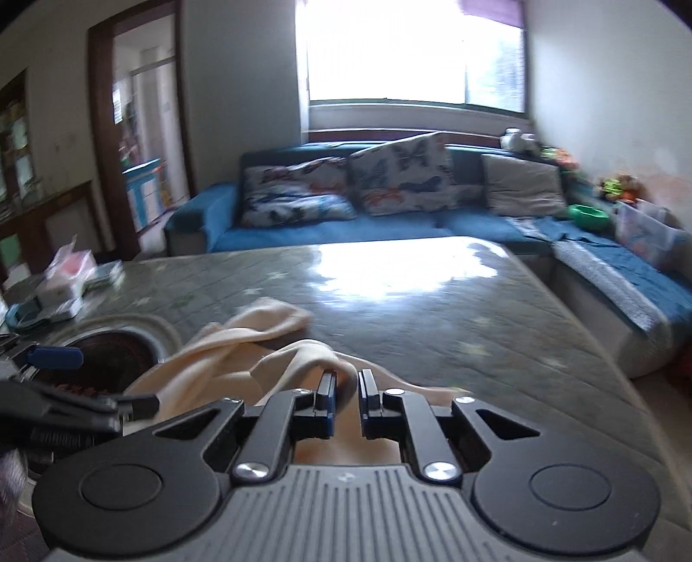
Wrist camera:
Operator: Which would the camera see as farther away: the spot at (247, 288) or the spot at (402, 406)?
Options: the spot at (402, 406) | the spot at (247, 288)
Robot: the spot at (247, 288)
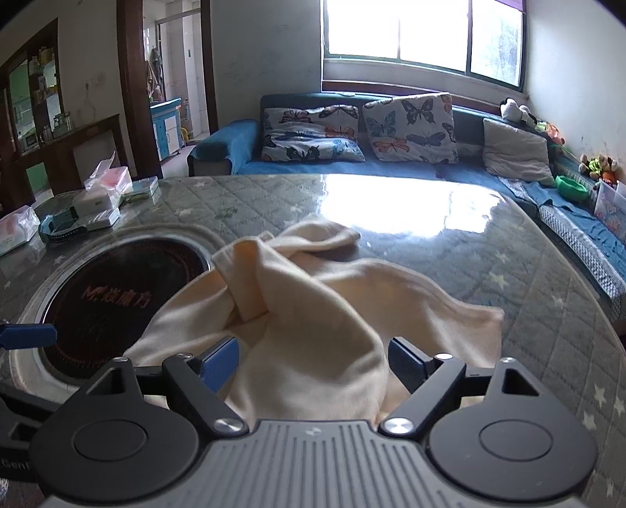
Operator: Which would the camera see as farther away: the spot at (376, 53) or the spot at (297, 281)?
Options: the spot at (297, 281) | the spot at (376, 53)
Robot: the spot at (376, 53)
